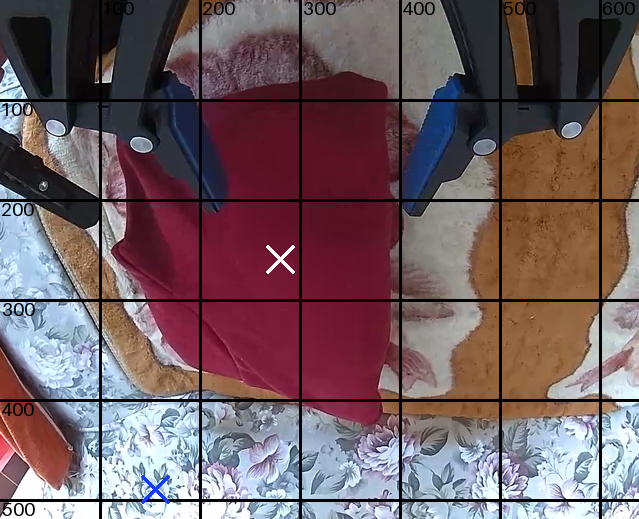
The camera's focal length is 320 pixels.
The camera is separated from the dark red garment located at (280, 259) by 181 mm.
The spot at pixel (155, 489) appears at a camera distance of 345 mm.
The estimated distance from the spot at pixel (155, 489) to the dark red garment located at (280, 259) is 444 mm.
